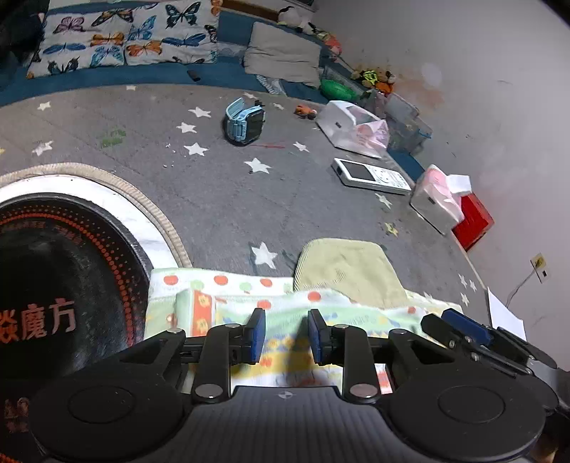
Find a blue watch and give the pixel. Answer in JSON. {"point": [246, 120]}
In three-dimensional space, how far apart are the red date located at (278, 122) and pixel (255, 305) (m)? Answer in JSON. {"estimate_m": null}
What's farther from the viewpoint: the colourful patterned garment located at (285, 313) or pixel (438, 295)? Answer in JSON. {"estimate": "pixel (438, 295)"}
Compare the white remote with pixel (315, 234): which one is closer to the camera? Answer in JSON. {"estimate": "pixel (315, 234)"}
